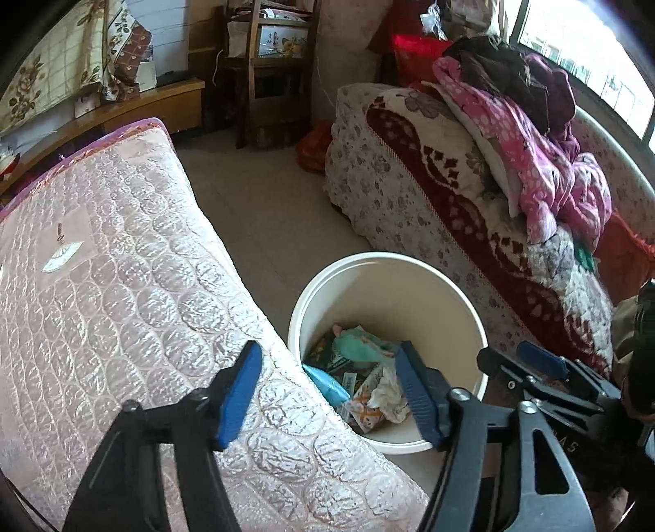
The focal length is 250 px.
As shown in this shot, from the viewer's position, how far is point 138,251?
0.615ft

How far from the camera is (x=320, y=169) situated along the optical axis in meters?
1.067

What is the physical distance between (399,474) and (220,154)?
1.411m

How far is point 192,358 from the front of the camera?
148 millimetres

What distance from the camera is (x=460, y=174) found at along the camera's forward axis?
46.4 centimetres

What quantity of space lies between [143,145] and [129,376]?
0.407 metres

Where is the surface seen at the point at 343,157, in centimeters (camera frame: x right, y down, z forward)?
(5.3, -40.5, 75.6)

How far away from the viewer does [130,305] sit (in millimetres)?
158

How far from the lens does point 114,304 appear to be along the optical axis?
15.5 cm

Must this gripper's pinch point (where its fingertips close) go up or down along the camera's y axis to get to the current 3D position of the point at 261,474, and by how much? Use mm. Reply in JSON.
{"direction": "down", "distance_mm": 81}

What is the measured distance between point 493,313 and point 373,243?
1.523ft

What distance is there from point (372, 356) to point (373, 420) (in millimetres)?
120

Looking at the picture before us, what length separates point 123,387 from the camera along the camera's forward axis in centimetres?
12.1

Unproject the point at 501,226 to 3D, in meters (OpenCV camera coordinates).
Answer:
(0.372, -0.116, 0.434)

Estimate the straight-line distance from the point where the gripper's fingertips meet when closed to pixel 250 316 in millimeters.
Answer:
73

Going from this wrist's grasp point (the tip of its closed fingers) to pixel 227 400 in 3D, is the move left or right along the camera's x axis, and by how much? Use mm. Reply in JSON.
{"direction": "left", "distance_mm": 33}

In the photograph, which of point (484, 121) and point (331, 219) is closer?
point (484, 121)

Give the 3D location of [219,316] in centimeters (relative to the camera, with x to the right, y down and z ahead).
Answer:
(-7.8, 2.6, 17.1)

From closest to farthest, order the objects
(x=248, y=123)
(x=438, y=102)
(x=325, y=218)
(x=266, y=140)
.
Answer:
(x=438, y=102) < (x=325, y=218) < (x=248, y=123) < (x=266, y=140)

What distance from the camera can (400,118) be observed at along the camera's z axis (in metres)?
0.493

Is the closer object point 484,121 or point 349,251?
point 484,121

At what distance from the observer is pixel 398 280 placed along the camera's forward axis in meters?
0.376

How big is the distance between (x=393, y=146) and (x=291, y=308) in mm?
515

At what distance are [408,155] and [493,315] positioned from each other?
0.435 metres

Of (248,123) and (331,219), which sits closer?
(331,219)

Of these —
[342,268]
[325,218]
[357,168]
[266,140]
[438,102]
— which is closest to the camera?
[342,268]

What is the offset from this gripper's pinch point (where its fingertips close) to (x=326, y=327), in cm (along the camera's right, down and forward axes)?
(-0.2, 4.7, 30.6)
